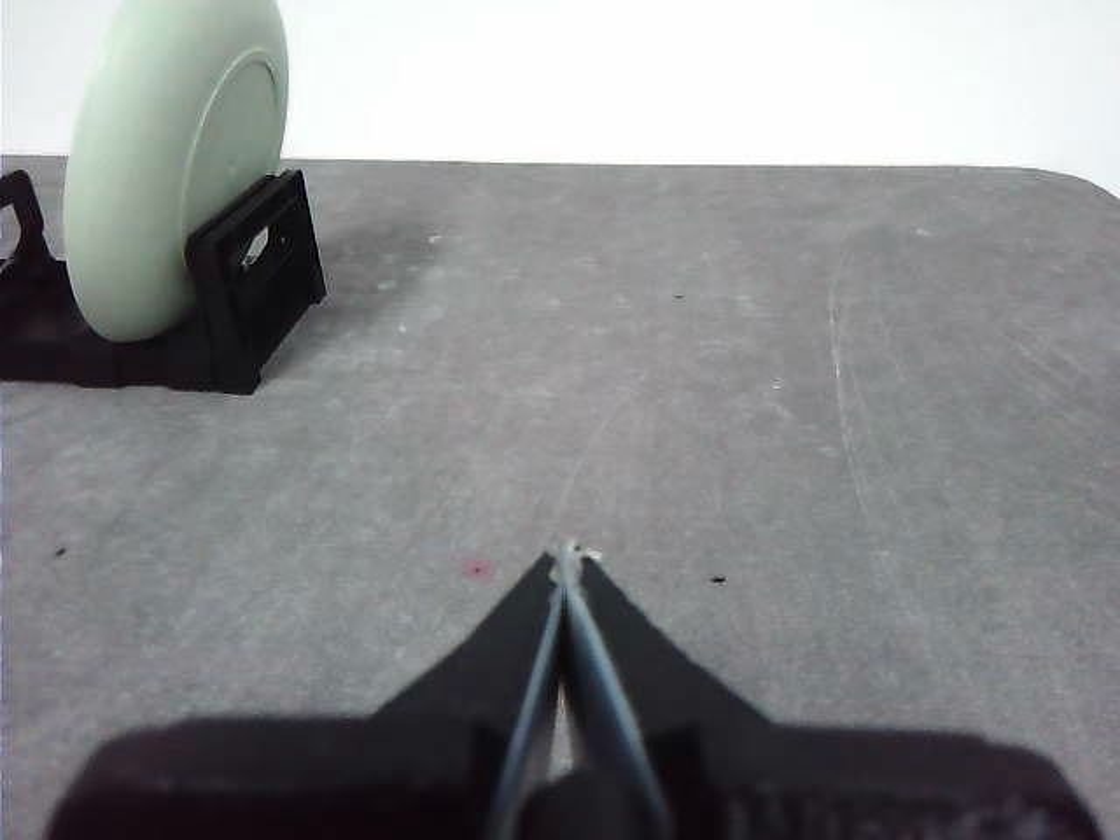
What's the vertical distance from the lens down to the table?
8 inches

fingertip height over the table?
4 inches

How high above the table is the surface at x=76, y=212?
4 inches

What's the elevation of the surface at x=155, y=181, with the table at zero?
4 inches

